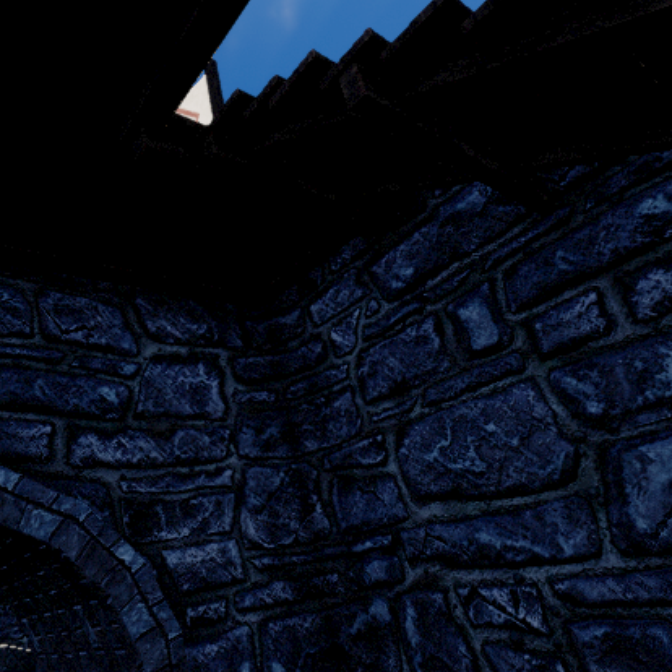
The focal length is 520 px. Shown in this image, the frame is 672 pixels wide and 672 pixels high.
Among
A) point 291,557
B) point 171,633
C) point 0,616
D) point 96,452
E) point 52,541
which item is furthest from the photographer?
point 0,616

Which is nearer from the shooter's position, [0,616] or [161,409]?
[161,409]

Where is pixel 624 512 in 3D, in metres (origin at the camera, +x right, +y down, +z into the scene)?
(1.47, 0.92, 2.92)

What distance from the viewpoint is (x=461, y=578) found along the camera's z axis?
3.50m

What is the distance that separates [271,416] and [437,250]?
6.61 feet

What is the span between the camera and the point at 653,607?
9.15 ft

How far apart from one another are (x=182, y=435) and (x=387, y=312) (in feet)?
6.17

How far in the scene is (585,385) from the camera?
311 cm

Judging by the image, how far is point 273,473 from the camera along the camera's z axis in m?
4.41

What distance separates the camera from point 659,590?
278cm

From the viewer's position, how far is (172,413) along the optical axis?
4.00m

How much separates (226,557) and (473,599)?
5.63 ft

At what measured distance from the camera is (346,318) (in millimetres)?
4474

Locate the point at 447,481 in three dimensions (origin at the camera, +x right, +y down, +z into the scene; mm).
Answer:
(727, 983, 3646)

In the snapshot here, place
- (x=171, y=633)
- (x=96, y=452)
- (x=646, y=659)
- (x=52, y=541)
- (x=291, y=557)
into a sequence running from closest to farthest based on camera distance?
(x=646, y=659)
(x=52, y=541)
(x=171, y=633)
(x=96, y=452)
(x=291, y=557)

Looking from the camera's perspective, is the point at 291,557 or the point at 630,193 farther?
the point at 291,557

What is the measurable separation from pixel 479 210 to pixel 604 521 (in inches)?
80.3

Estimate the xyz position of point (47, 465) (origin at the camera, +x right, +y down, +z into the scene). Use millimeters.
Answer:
(-1882, 844, 3201)

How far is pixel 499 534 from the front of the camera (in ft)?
11.0

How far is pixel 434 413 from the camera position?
3775 millimetres

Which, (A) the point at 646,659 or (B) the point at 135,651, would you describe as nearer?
(A) the point at 646,659

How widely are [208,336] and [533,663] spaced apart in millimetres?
3253

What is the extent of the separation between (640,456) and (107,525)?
3.12 metres
